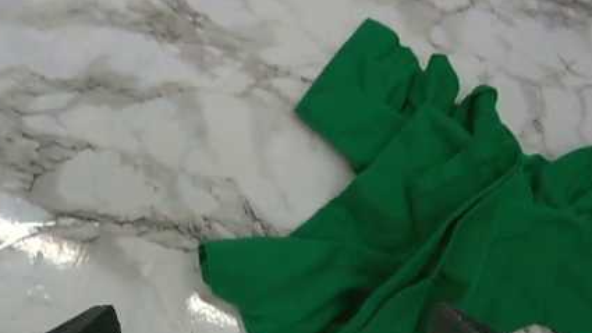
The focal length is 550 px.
The sideways correction needed to align the end effector with the green cloth at 452,218 is 105 millimeters to the right.
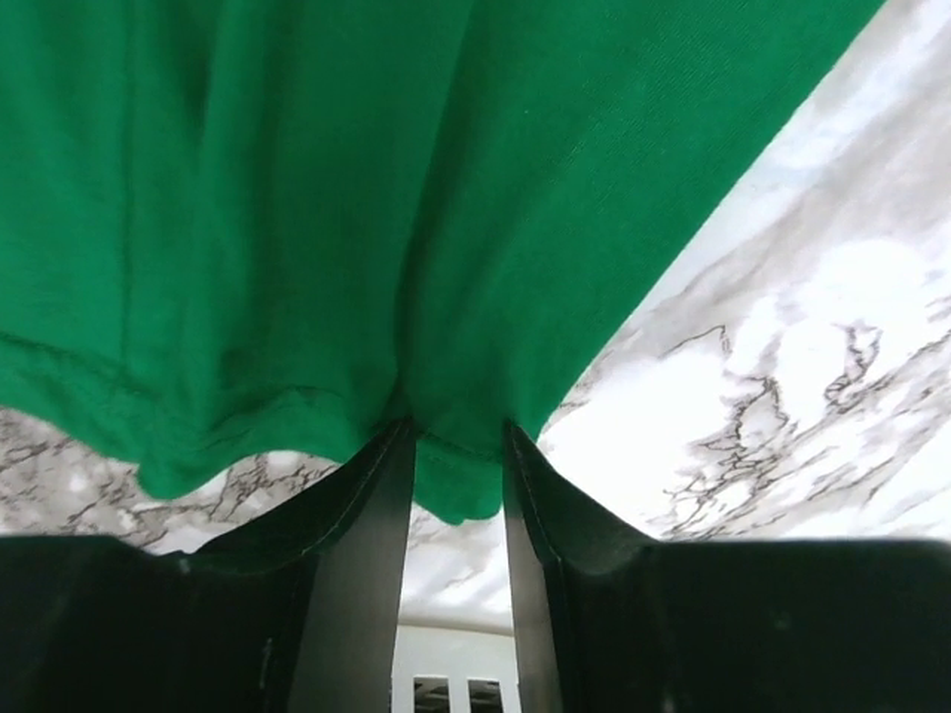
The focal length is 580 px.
The sideways correction needed to align the end effector with the green cloth at 299,223 is 29 millimeters to the left.
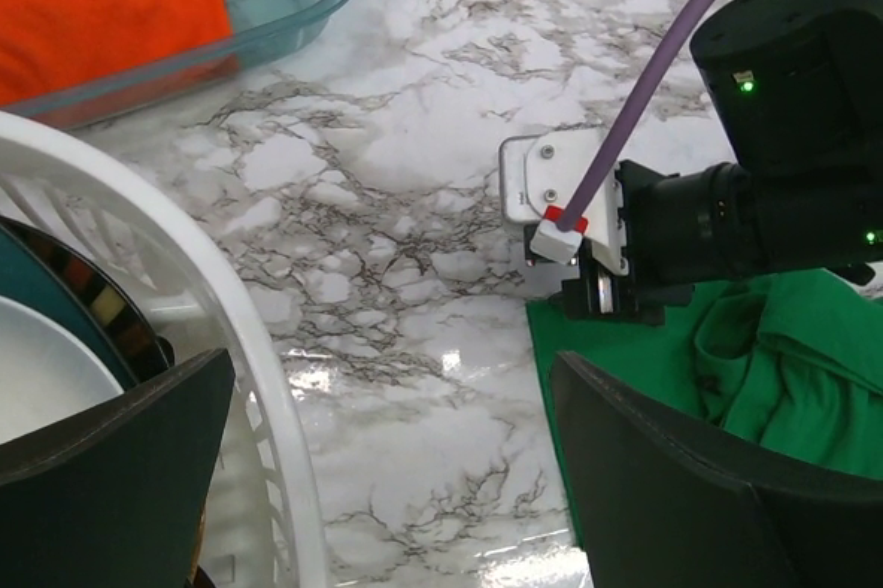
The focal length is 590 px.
The sideways correction needed to align the end effector with the green cloth at 771,358 is 252 millimeters to the right.
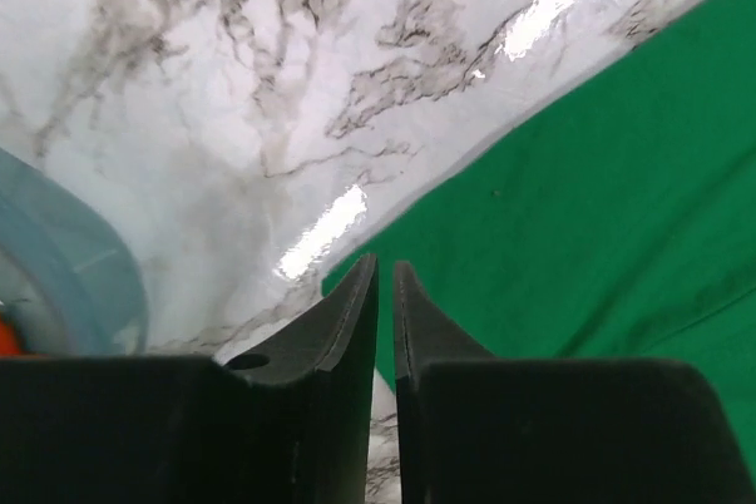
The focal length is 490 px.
The sideways correction needed to align the end effector with the green cloth at 630,225 is 98 millimeters to the right.
